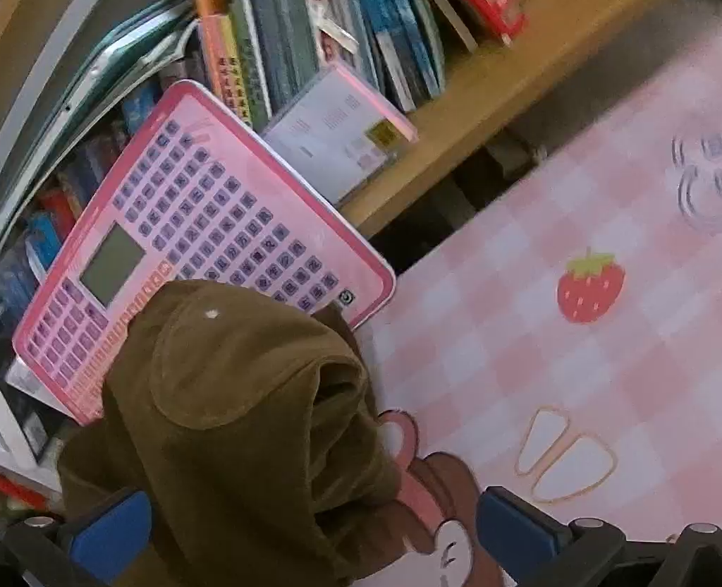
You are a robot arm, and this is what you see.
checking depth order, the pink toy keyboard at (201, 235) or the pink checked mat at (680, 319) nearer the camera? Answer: the pink checked mat
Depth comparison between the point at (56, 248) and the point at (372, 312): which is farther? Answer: the point at (56, 248)
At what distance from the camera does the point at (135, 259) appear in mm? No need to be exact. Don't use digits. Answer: three hundred eighty-one millimetres
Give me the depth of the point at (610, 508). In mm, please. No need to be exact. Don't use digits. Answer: one hundred seventy-four millimetres
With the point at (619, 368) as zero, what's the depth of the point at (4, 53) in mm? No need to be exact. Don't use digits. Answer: sixty-five millimetres
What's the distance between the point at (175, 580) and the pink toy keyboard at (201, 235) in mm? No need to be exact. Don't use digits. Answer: two hundred thirty-four millimetres
